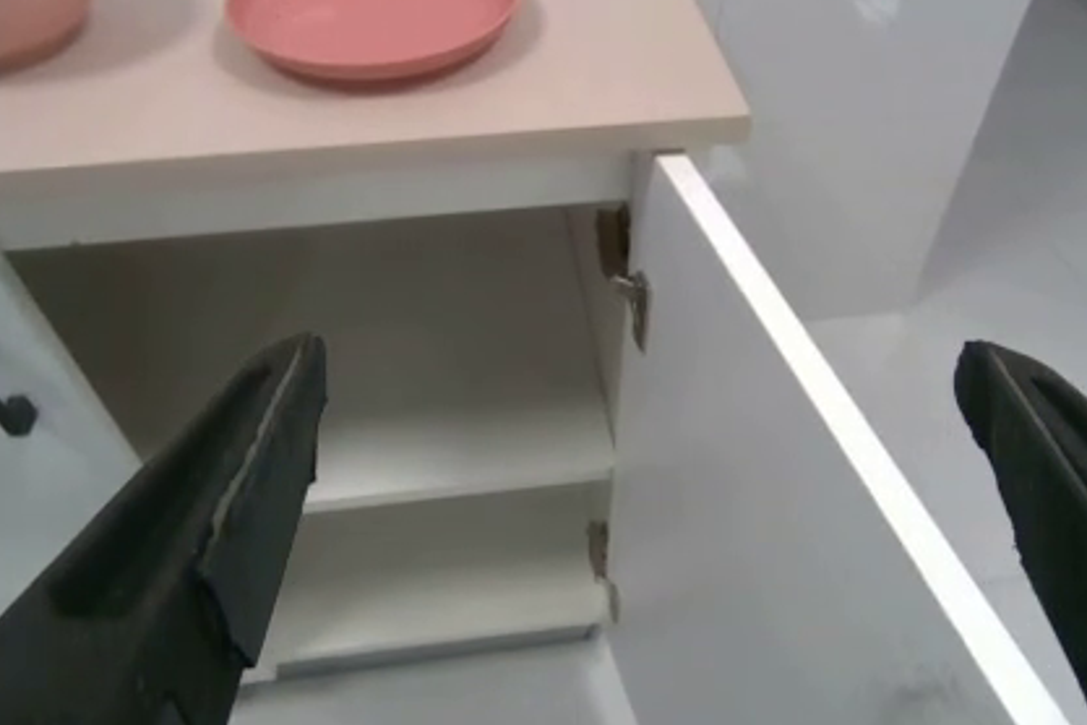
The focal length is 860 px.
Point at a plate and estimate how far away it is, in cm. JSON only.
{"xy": [374, 1], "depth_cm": 52.9}
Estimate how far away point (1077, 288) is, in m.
1.531
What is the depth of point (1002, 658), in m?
0.296
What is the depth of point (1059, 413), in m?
0.103
